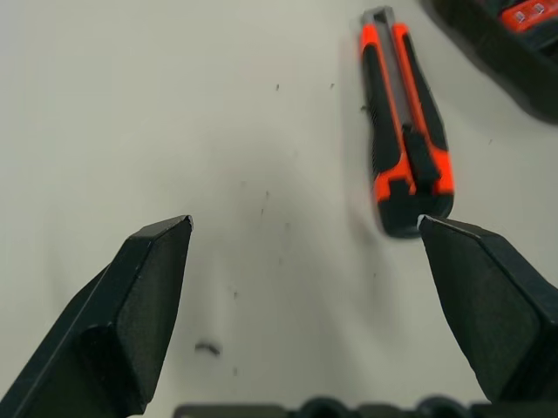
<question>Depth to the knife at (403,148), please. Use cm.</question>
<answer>about 16.9 cm</answer>
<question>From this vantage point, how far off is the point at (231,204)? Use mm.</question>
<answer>about 177 mm</answer>
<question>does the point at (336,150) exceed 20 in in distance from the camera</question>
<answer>nope</answer>
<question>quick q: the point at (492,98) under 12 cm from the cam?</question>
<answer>nope</answer>
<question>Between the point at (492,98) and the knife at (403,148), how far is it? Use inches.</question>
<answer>about 2.7 in</answer>
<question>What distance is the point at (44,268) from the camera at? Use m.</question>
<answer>about 0.169 m</answer>
